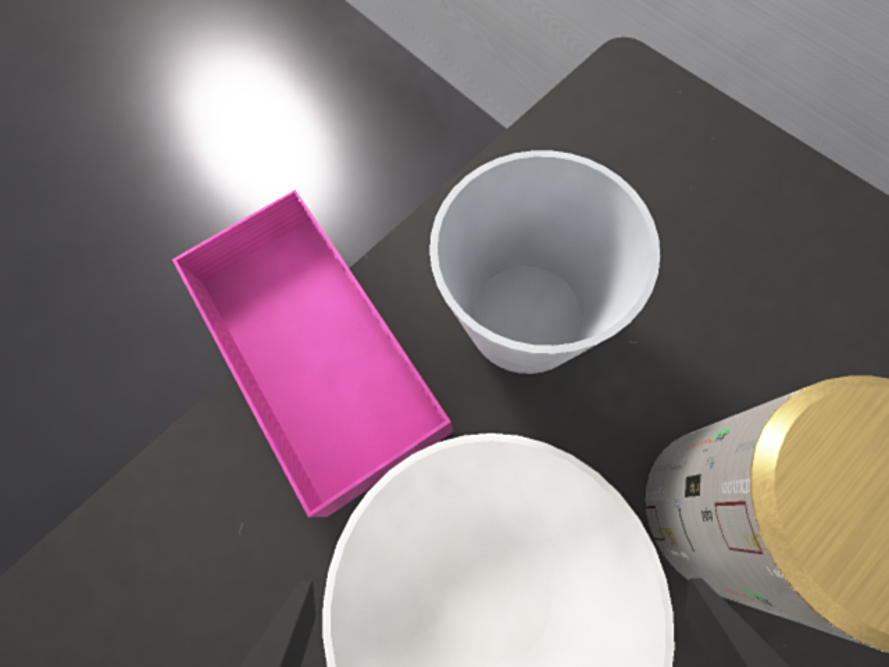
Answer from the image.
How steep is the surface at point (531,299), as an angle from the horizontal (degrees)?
0
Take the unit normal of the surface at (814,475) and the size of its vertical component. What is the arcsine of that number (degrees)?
90
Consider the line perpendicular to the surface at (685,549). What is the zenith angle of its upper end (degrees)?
90
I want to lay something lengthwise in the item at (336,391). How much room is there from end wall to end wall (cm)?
15
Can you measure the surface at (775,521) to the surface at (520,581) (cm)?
13
